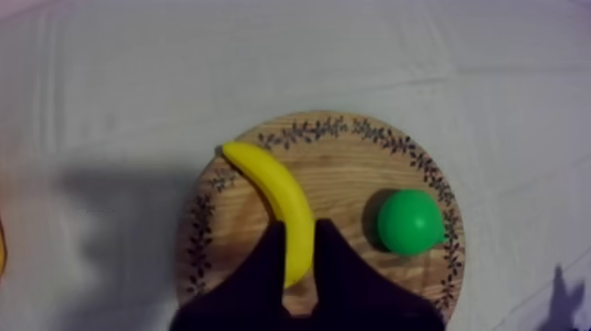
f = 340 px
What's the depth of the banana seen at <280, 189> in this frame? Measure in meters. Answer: It's roughly 0.306 meters from the lens.
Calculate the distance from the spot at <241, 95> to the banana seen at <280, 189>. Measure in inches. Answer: About 4.8 inches apart.
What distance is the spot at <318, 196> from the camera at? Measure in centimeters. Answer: 35.5 centimeters from the camera.
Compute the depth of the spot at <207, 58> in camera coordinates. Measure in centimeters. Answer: Estimated at 36.3 centimeters.
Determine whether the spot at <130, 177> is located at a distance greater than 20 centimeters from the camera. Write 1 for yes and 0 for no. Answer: 1
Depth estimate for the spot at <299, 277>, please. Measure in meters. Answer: Around 0.308 meters.
